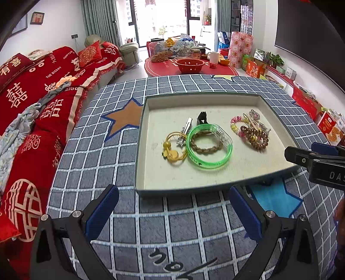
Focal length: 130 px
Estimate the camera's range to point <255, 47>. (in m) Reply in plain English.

The z-distance from the camera to point <255, 47> is 1.760 m.

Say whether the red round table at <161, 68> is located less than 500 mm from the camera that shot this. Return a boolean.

false

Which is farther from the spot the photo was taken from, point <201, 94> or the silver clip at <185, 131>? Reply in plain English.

Ranking point <201, 94> and the silver clip at <185, 131> by depth, the farther comes out as point <201, 94>.

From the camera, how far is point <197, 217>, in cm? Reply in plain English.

The z-distance from the camera to point <197, 217> is 14.8 cm.

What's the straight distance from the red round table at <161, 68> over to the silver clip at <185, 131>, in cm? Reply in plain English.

The actual distance between the red round table at <161, 68> and the silver clip at <185, 131> is close to 80.2 cm.

